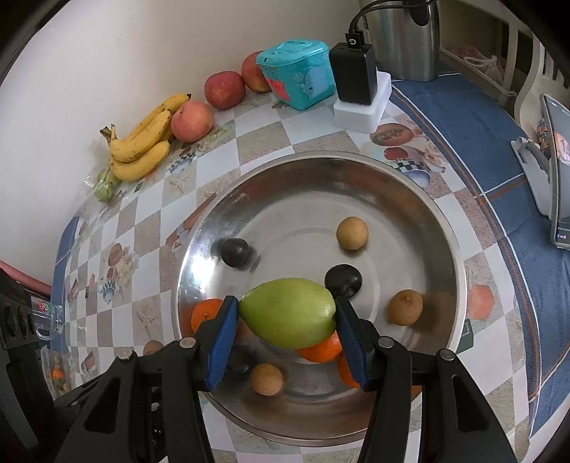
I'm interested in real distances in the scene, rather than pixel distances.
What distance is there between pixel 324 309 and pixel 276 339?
30mm

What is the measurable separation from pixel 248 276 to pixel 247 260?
15mm

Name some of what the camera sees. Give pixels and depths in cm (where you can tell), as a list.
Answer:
- steel bowl (452, 249): 11.5 cm
- stand (537, 183)
- green mango (288, 312): 10.3 cm
- teal box (298, 73): 20.2 cm
- charger block (356, 89): 17.3 cm

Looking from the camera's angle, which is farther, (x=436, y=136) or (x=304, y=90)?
(x=304, y=90)

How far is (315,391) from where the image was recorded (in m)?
0.14

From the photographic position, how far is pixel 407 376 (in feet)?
0.18

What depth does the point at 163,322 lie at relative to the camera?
211 mm

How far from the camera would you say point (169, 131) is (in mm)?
314

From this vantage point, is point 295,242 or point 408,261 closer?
point 408,261

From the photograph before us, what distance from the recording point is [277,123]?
0.853 feet

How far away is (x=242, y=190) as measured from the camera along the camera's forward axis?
0.644ft

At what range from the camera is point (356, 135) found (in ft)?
0.70

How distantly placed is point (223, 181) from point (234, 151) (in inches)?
1.85

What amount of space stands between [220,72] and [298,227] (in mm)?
331

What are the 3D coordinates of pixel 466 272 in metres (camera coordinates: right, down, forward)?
(0.149, 0.023, 0.131)

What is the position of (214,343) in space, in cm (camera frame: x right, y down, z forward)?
(-2.8, 4.0, 7.9)

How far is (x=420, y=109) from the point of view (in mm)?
199
